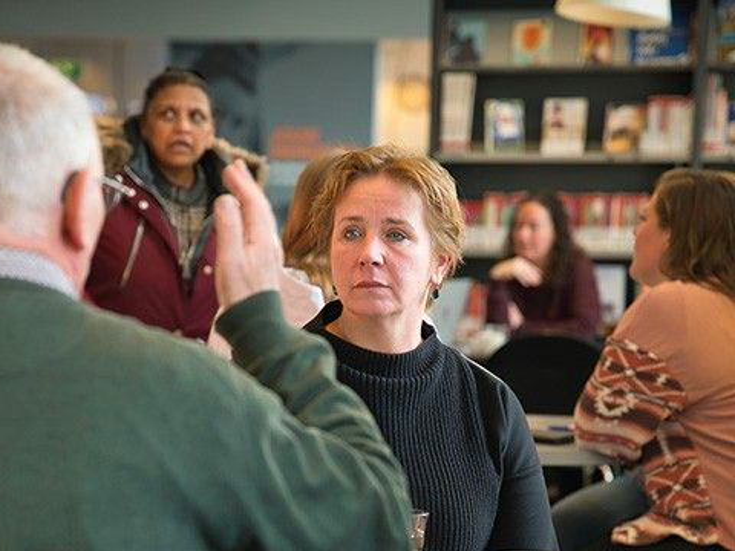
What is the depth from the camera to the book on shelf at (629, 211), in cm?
824.2
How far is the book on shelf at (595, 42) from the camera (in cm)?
823.4
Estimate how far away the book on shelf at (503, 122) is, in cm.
835.2
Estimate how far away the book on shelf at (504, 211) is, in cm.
834.4
